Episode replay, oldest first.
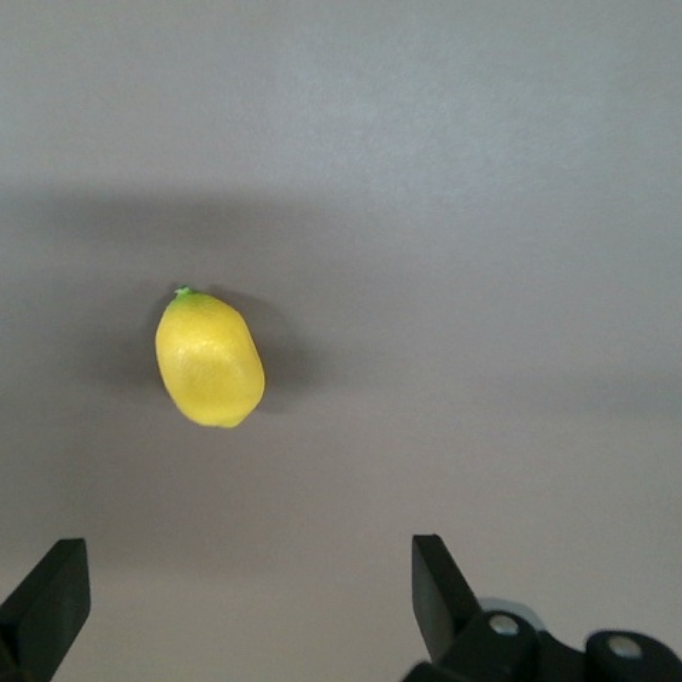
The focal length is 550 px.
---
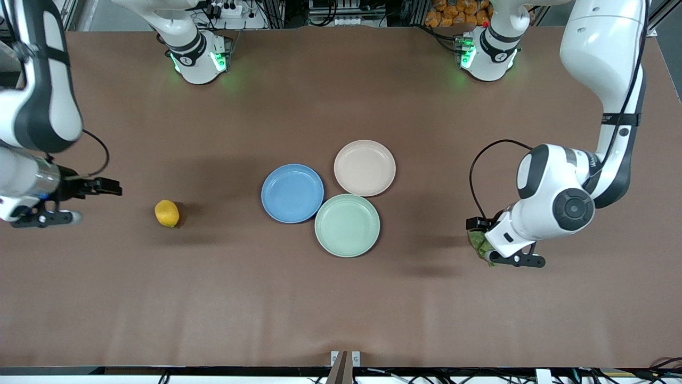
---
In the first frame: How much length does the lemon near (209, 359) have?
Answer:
9.7cm
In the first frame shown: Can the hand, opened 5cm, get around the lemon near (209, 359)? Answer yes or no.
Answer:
No
